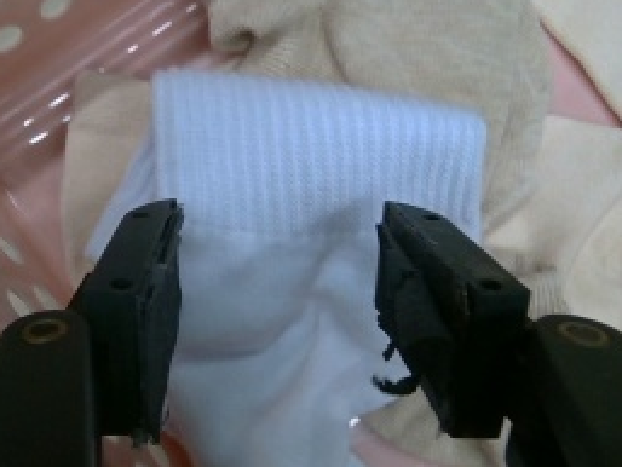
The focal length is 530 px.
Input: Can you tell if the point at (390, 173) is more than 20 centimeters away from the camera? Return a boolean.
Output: false
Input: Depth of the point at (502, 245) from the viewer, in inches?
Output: 6.2 inches
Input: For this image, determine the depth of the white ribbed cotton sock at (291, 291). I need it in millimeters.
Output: 112 millimeters
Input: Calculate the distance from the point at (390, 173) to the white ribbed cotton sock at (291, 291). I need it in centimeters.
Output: 3.3 centimeters
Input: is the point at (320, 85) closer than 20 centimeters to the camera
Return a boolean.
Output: true
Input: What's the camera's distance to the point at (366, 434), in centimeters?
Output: 15.2 centimeters
